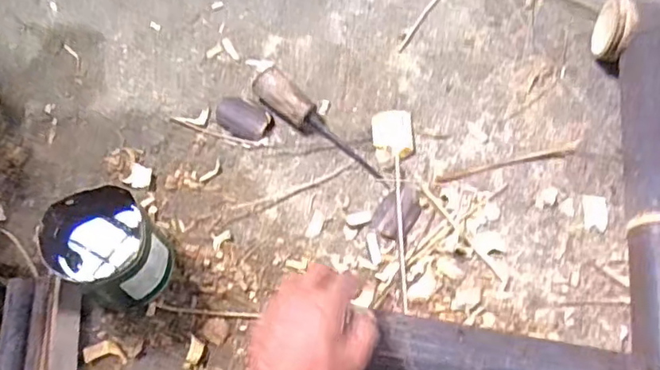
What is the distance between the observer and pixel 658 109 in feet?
2.167

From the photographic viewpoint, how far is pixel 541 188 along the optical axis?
701 mm

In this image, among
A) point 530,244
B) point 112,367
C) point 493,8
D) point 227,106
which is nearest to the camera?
point 112,367

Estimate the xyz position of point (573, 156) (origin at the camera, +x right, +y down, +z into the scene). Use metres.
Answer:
(0.303, -0.036, 0.721)

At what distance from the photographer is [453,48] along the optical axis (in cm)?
78.9

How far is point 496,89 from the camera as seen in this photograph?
765 mm

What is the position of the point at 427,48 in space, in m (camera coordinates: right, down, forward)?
(0.132, -0.186, 0.788)

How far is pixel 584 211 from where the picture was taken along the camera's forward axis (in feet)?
2.259

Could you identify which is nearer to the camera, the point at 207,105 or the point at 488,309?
the point at 488,309

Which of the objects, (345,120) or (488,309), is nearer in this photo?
(488,309)

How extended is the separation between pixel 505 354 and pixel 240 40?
0.520 meters

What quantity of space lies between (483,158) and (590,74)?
205mm

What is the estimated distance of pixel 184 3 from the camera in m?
0.818

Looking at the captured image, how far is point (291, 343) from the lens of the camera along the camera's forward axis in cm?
45.3

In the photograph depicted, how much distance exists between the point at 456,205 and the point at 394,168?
0.087 metres

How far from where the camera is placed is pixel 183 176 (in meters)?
0.703

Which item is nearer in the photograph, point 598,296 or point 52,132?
point 598,296

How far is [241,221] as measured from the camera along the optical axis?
2.228 ft

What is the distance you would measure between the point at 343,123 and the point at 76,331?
1.273 ft

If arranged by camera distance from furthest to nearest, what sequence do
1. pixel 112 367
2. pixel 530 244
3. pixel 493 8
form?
pixel 493 8 > pixel 530 244 > pixel 112 367

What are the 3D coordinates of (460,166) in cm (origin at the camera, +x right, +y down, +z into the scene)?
(16.0, -2.3, 71.5)

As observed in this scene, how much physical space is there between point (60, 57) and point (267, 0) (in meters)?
0.292

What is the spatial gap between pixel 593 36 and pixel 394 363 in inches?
20.78
